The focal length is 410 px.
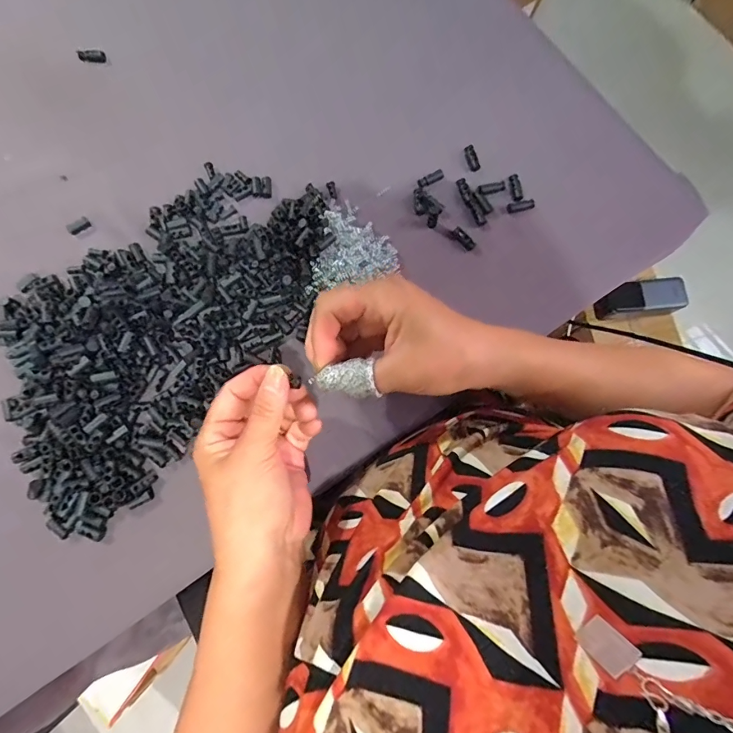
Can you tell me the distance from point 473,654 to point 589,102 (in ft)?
1.767

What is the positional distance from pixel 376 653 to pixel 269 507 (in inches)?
3.82

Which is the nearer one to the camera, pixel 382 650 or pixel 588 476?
pixel 382 650

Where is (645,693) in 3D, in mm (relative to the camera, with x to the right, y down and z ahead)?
(103, 121, 151)

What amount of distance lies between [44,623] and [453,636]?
435 millimetres

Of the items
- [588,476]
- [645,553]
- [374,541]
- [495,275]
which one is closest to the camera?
[645,553]

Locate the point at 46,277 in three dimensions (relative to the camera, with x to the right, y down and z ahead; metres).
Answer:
(-0.285, -0.079, 0.364)

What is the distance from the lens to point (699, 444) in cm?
20.4

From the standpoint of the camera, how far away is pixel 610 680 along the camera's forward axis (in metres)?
0.160

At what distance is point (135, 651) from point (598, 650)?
74.9 centimetres

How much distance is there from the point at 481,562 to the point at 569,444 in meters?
0.083

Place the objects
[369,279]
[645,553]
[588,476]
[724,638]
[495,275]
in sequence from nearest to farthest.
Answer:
[724,638] → [645,553] → [588,476] → [369,279] → [495,275]

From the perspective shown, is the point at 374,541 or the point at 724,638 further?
the point at 374,541

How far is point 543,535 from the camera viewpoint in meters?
0.202

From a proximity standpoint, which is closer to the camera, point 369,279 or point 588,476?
point 588,476

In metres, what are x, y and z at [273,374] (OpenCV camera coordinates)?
(-0.059, 0.005, 0.258)

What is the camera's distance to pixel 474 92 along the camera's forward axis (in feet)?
1.838

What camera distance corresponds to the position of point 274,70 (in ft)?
1.665

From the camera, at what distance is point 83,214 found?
1.265 ft

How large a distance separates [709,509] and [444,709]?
0.474ft

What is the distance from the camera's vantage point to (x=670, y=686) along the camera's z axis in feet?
0.488

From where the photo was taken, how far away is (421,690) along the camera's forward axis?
6.75 inches

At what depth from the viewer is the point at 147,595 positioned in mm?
457
